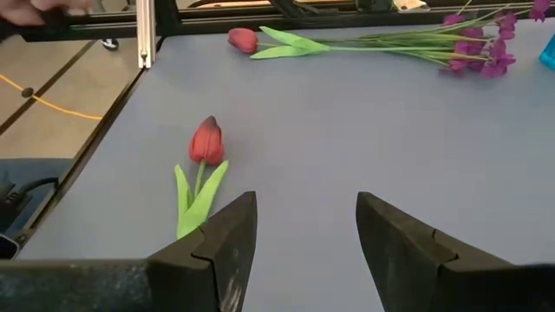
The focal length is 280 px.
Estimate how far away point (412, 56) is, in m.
0.412
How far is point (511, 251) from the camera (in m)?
0.209
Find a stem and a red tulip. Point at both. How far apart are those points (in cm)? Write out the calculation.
Stem: at (203, 161), depth ~ 27.0 cm
Red tulip: at (206, 141), depth ~ 26.7 cm
Gap in the image plane ~ 1.9 cm
Depth gap = 27.0 - 26.7 = 0.3 cm
Straight-line distance = sqrt(gap in the image plane**2 + depth gap**2) = sqrt(1.9**2 + 0.3**2) = 1.9 cm
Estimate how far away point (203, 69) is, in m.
0.418
